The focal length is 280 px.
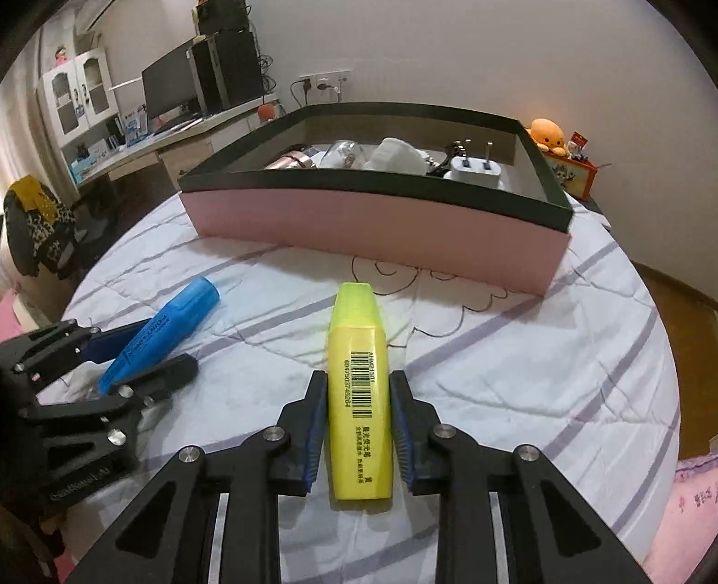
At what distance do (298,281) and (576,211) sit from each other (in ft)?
0.88

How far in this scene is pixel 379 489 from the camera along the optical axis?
83 millimetres

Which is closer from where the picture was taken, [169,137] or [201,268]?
[201,268]

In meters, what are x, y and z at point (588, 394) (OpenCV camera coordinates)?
(0.113, 0.048, 0.098)

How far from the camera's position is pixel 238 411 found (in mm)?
113

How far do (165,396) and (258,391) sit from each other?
0.05 meters

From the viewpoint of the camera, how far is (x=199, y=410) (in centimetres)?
11.3

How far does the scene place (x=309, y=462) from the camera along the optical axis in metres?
0.07

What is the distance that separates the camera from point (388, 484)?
0.08 m

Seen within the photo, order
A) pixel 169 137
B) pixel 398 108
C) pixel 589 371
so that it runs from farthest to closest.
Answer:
pixel 169 137, pixel 398 108, pixel 589 371

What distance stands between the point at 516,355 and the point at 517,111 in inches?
49.20

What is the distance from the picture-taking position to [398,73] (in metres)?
0.92

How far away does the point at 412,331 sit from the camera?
13.6 centimetres

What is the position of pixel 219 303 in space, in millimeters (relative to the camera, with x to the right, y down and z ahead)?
(-87, 6, 161)

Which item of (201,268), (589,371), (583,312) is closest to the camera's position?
(589,371)

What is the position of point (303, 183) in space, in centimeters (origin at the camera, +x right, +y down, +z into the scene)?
(-3.2, -6.4, 15.5)

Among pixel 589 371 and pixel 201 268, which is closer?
pixel 589 371

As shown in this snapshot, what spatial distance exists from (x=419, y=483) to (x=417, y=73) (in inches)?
50.99

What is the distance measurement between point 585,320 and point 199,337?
0.23 m

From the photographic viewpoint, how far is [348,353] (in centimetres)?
11.1

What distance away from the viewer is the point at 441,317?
14.1 cm

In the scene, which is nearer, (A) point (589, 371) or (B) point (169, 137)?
(A) point (589, 371)

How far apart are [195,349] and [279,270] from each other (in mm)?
73
